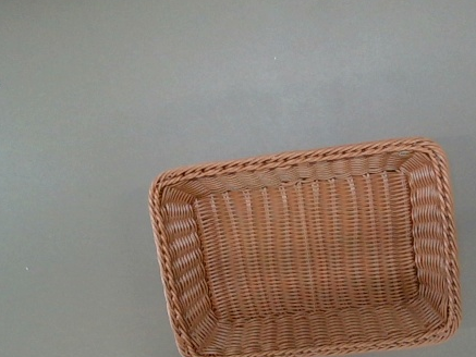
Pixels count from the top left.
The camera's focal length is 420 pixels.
**Question:** Estimate the actual length of the brown basket seen at (317, 251).
**Answer:** ~0.34 m.

**Question:** Determine whether the brown basket seen at (317, 251) is narrower than 0.55 m.
**Answer:** Yep.

**Question:** I want to know how far the brown basket seen at (317, 251) is from the camera.
**Answer:** ~0.54 m.

